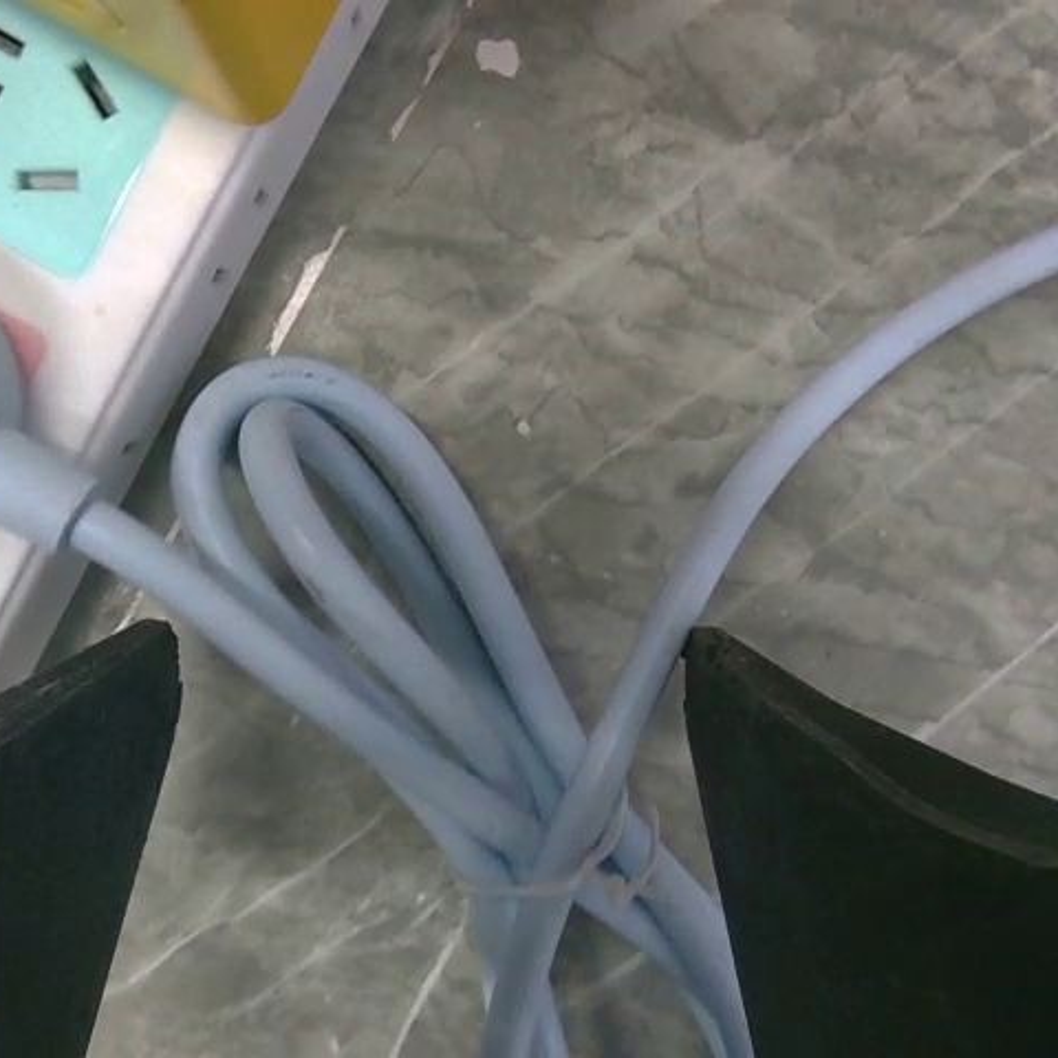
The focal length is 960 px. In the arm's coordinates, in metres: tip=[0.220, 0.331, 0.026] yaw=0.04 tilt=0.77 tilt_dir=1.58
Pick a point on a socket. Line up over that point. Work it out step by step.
Socket: pixel (14, 126)
Spot straight below the gripper: (425, 644)
Error right in the image ≈ -0.053 m
Error up in the image ≈ 0.073 m
Image right, in the arm's axes = (cos(yaw), sin(yaw)) = (cos(0.04), sin(0.04)) = (0.999, 0.040)
Image up, in the arm's axes = (-sin(yaw), cos(yaw)) = (-0.040, 0.999)
Move = error right · image right + error up · image up = -0.053 · (0.999, 0.040) + 0.073 · (-0.040, 0.999) = (-0.056, 0.071) m
Target = tip + move = (0.220, 0.331) + (-0.056, 0.071) = (0.164, 0.402) m
Distance to move = √((-0.056)² + 0.071²) = 0.090 m
Already lined up (within 0.02 m)? 0.090 ≥ 0.02, so no
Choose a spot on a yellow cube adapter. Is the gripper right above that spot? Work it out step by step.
Yellow cube adapter: pixel (228, 49)
Spot straight below the gripper: (425, 644)
Error right in the image ≈ -0.021 m
Error up in the image ≈ 0.077 m
Image right, in the arm's axes = (cos(yaw), sin(yaw)) = (cos(0.04), sin(0.04)) = (0.999, 0.040)
Image up, in the arm's axes = (-sin(yaw), cos(yaw)) = (-0.040, 0.999)
Move = error right · image right + error up · image up = -0.021 · (0.999, 0.040) + 0.077 · (-0.040, 0.999) = (-0.024, 0.076) m
Target = tip + move = (0.220, 0.331) + (-0.024, 0.076) = (0.196, 0.407) m
Distance to move = √((-0.024)² + 0.076²) = 0.080 m
Lined up (within 0.02 m)? 0.080 ≥ 0.02, so no
